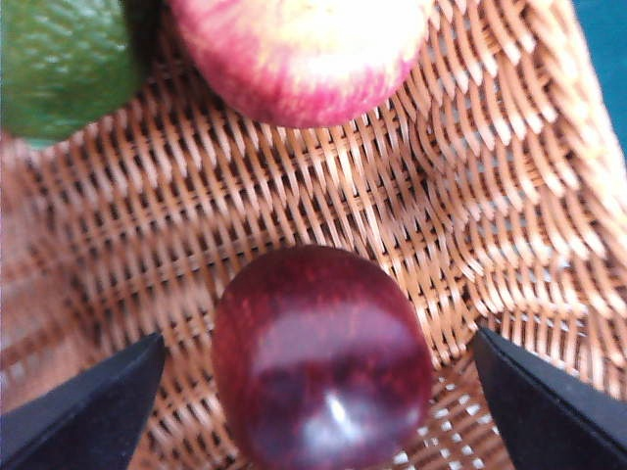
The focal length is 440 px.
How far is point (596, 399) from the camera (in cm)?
8.3
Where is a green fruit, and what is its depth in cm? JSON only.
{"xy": [65, 58], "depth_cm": 11.2}
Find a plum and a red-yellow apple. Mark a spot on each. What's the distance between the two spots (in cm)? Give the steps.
Plum: at (323, 357), depth ≈ 10.7 cm
Red-yellow apple: at (303, 54), depth ≈ 10.0 cm
Offset across the image ≈ 7.0 cm
Depth offset = 10.7 − 10.0 = 0.7 cm
Straight-line distance = √(offset across the image² + depth offset²) = √(7.0² + 0.7²) = 7.0 cm
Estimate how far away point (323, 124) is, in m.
0.117
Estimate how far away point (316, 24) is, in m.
0.099
